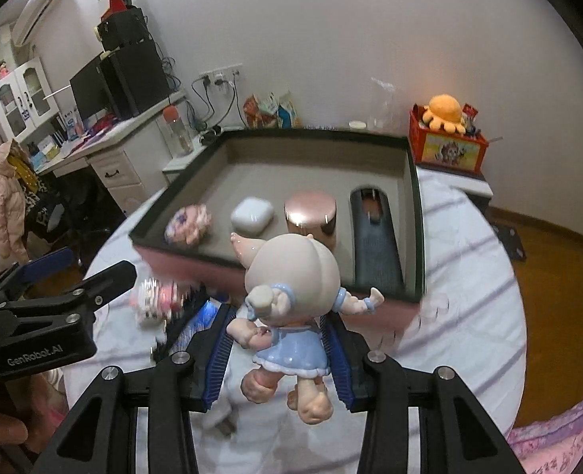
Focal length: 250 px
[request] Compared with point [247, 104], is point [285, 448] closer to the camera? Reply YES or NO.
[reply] YES
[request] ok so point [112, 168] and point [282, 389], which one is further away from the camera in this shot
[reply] Point [112, 168] sits farther back.
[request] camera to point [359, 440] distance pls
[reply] The camera is 0.127 m from point [359, 440].
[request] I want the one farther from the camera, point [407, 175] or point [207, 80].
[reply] Point [207, 80], it's more distant.
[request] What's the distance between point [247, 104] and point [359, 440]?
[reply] I'd say 1.212 m.
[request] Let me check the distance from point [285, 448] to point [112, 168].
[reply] Roughly 1.213 m.
